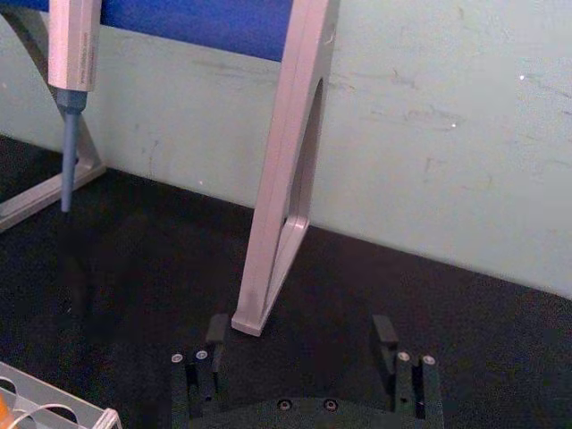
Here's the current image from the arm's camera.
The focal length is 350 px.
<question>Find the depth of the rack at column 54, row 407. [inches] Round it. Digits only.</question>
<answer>6</answer>
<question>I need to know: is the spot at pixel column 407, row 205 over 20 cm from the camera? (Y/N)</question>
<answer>Y</answer>
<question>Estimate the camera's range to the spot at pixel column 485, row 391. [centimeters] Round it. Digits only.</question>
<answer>28</answer>
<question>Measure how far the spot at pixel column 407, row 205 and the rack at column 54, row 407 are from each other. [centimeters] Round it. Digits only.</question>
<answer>35</answer>
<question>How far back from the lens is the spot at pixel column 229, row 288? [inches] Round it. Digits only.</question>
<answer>13</answer>
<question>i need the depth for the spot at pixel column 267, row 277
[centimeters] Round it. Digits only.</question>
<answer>27</answer>
